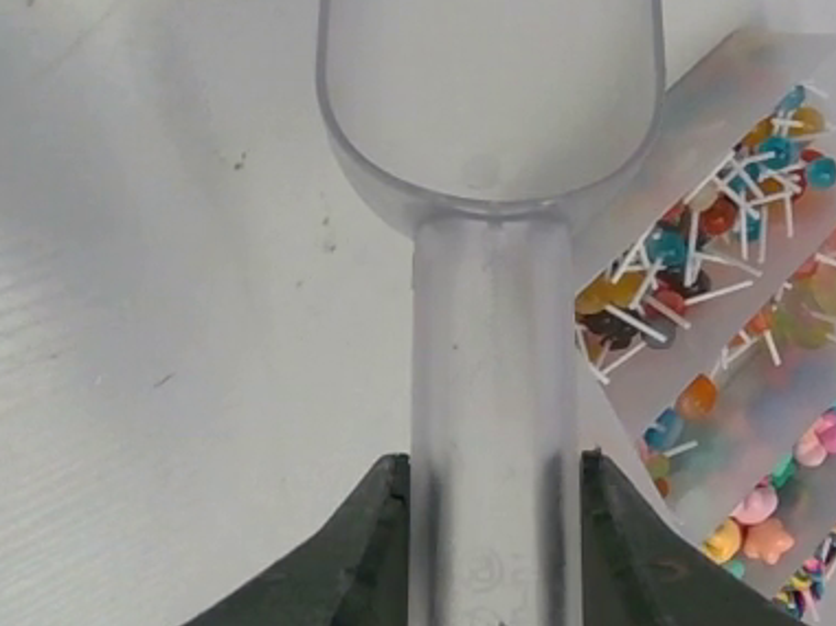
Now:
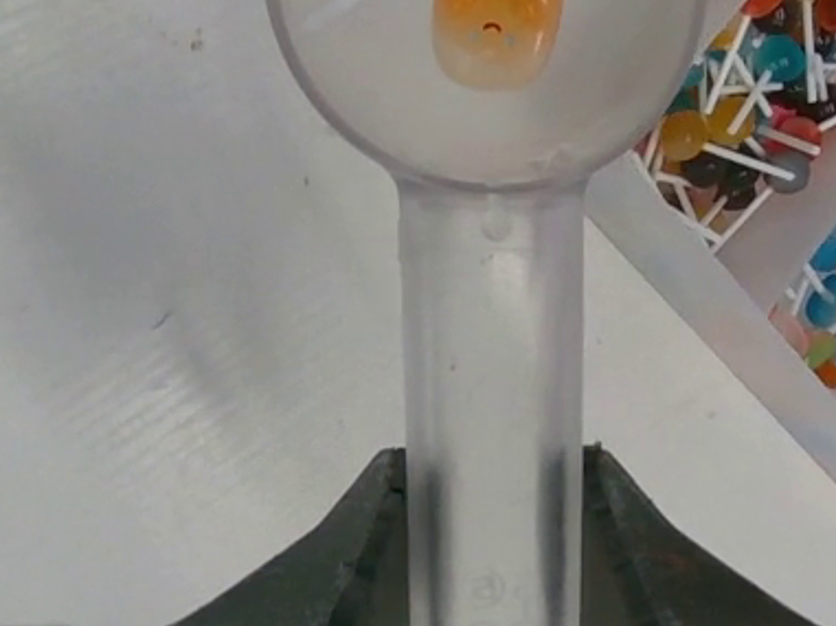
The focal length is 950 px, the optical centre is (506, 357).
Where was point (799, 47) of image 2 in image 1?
[685, 244]
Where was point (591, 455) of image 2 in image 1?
on the gripper
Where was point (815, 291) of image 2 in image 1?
[652, 424]
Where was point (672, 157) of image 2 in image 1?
[581, 311]
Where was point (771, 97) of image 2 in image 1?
[658, 275]
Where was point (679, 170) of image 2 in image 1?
[582, 320]
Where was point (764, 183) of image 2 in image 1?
[640, 338]
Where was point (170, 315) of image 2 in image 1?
[170, 377]
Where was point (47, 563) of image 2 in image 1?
[21, 574]
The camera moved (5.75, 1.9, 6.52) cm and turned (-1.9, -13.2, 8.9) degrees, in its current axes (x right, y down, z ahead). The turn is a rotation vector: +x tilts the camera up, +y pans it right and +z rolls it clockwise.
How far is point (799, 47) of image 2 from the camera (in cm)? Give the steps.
In image 1: (685, 244)
Lens distortion: small
Corrected for the turn = (685, 244) rotated by (1.9, 13.2, -8.9) degrees = (903, 156)
Disparity in y = 156 − 47 = 109 px
Pixels from centre = 156 − 357 = -201 px
Depth = (focal length × move down − pixels from centre × move ahead) ÷ disparity = (950 × 1.9 − (-201) × 6.52) ÷ 109 = (1805 − (-1310.52)) ÷ 109 = 3115.52 ÷ 109 = 28.6 cm
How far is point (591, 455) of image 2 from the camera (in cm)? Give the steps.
In image 1: it moves with the camera, so can't triangulate
Depth by eye ≈ 13.8 cm
